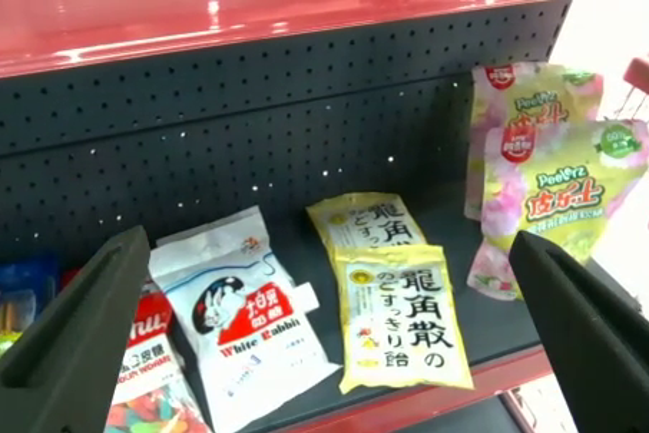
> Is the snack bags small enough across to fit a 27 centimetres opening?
Yes
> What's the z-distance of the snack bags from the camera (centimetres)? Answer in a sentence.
It's roughly 51.7 centimetres from the lens.
